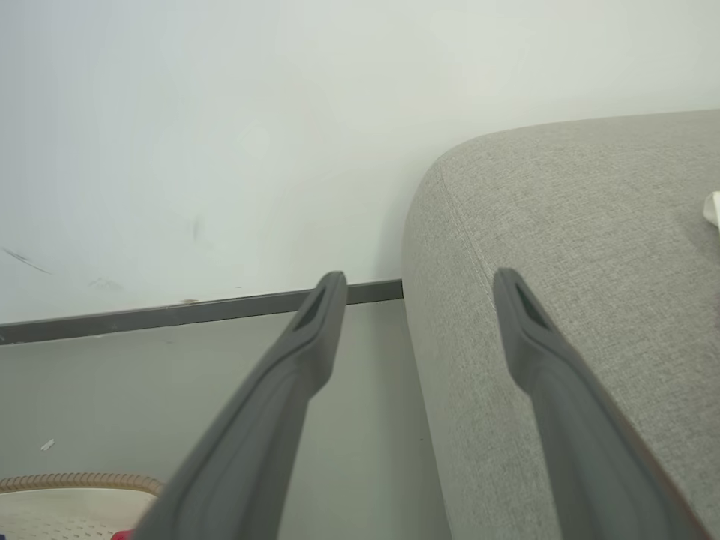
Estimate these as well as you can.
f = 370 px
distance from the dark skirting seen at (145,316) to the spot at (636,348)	71.0 centimeters.
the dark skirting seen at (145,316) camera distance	66.8 centimeters.
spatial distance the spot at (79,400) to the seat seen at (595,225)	71.9 centimeters.
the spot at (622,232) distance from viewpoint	20.7 centimeters.
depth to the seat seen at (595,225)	21.8 centimeters.
